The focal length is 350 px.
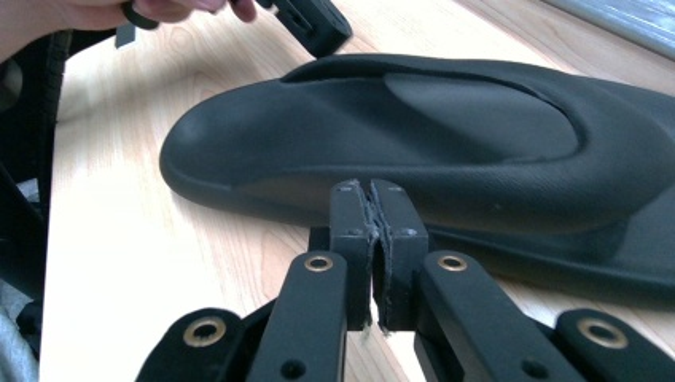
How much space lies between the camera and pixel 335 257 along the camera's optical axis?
0.238ft

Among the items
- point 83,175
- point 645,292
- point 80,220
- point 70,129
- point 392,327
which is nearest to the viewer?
point 392,327

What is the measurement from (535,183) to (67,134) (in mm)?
331

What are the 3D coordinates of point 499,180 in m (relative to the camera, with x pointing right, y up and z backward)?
(0.044, 0.003, -0.093)

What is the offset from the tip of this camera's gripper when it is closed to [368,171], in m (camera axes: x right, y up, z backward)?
(0.002, 0.013, -0.007)

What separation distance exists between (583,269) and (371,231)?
0.082m

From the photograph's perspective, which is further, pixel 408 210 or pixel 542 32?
pixel 542 32

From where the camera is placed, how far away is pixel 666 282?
0.105 meters

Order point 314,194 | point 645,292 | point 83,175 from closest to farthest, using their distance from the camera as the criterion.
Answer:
point 645,292 < point 314,194 < point 83,175

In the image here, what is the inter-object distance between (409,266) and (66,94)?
0.371m

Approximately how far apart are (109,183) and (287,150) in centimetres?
13.9

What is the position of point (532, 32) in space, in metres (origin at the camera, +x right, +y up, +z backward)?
(0.129, 0.104, -0.226)

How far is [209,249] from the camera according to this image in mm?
185

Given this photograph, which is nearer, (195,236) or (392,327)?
(392,327)

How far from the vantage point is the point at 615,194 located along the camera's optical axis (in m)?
0.108

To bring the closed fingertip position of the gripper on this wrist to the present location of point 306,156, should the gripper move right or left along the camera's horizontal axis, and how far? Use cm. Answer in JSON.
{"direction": "left", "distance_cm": 2.4}

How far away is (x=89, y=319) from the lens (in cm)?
17.7

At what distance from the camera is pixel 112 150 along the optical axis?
253 millimetres

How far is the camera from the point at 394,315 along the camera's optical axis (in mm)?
79

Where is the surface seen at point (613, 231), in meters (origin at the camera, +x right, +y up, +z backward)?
(0.101, -0.015, -0.125)

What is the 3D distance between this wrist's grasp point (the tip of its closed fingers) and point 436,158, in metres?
0.064

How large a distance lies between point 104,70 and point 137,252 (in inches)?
8.83

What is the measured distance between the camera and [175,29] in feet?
1.115

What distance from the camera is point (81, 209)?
0.224m

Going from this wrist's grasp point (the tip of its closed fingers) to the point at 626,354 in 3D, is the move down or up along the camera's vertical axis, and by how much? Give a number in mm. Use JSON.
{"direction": "down", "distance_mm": 17}

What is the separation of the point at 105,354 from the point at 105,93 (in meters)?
0.232

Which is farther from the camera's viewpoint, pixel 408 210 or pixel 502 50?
pixel 502 50
